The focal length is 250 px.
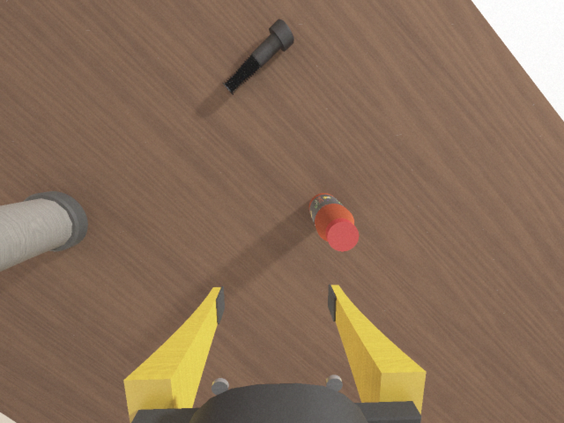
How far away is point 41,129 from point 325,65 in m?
0.41

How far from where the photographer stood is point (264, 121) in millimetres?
347

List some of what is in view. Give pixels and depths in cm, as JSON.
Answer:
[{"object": "bolt", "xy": [263, 54], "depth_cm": 30.6}, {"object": "bottle", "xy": [333, 222], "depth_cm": 24.3}]

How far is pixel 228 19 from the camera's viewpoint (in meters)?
0.32

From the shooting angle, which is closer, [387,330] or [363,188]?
[363,188]

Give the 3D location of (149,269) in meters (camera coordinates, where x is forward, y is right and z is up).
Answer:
(0.401, -0.213, -0.093)

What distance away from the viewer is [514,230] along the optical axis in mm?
373

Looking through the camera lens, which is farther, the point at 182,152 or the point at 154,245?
the point at 154,245

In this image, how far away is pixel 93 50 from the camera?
0.33m

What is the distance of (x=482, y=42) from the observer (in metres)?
0.32

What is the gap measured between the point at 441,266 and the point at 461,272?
1.30 inches

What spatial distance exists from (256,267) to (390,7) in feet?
1.30

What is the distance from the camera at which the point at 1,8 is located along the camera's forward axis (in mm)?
323

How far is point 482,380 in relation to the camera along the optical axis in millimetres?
434

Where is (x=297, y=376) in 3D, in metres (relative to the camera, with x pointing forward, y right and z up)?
(0.441, 0.027, -0.292)

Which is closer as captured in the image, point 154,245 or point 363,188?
point 363,188

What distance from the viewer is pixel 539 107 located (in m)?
0.34

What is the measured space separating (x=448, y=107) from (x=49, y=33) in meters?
0.54
